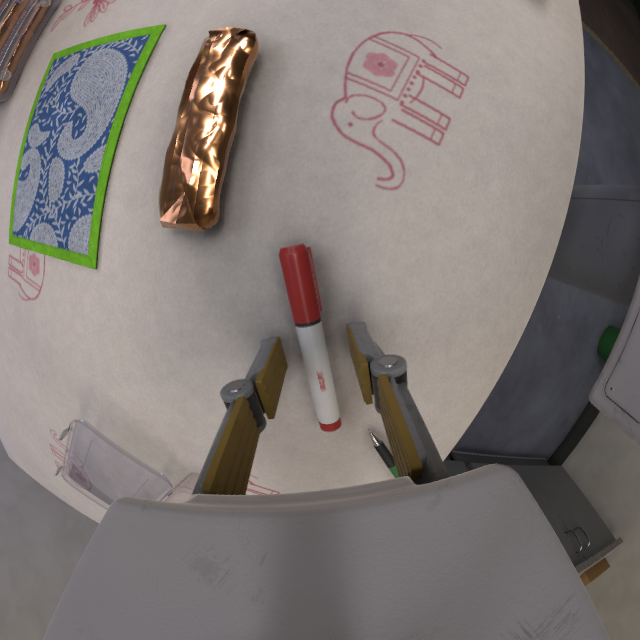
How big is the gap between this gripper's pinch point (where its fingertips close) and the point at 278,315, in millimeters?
40

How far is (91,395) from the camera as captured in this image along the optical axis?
213 millimetres

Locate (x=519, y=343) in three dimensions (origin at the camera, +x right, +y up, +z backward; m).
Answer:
(0.878, -0.103, -1.021)

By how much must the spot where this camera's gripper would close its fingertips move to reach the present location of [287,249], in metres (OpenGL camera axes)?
(-0.016, 0.064, 0.014)

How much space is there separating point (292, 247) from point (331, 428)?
0.131 meters

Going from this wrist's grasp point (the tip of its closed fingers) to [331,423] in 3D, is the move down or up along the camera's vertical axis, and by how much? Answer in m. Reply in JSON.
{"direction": "down", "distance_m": 0.052}

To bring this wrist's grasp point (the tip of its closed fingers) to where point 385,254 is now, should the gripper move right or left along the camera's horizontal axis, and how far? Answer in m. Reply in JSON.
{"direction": "right", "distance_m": 0.045}

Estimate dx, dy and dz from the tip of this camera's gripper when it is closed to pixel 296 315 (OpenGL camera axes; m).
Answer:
(-0.012, 0.026, 0.001)

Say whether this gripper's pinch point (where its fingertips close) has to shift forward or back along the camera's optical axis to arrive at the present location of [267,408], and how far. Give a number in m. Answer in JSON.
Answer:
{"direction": "back", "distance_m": 0.034}

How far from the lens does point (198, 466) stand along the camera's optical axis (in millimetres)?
238

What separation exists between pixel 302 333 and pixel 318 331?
0.010 m

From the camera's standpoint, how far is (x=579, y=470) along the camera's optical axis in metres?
1.042

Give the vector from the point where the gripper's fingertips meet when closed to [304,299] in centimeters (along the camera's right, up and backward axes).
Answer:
(-0.7, 3.6, 0.6)

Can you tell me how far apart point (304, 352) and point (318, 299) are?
0.117ft

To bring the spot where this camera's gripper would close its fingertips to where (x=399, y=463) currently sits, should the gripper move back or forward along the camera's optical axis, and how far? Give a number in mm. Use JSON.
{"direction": "back", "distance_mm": 86}

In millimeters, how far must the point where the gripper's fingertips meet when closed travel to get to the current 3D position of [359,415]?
77

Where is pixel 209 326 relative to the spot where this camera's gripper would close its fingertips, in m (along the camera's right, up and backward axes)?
(-0.076, 0.019, -0.019)

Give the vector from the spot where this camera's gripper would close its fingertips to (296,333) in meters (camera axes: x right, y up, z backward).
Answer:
(-0.013, 0.014, -0.021)

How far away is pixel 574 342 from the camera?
1.028m

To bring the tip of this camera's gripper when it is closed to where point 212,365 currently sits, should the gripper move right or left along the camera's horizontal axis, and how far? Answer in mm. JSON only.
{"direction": "left", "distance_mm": 78}
